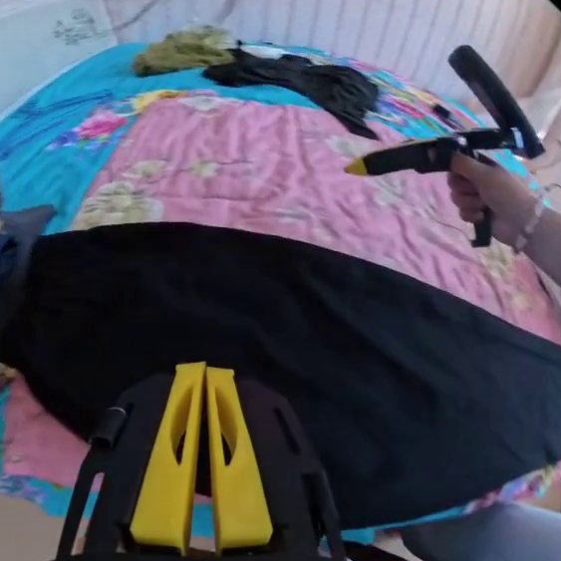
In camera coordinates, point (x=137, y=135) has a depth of 60.0 centimeters.
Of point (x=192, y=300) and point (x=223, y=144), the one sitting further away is point (x=223, y=144).
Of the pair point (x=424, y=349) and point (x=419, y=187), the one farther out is point (x=419, y=187).
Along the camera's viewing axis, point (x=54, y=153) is 52.6 centimeters out.
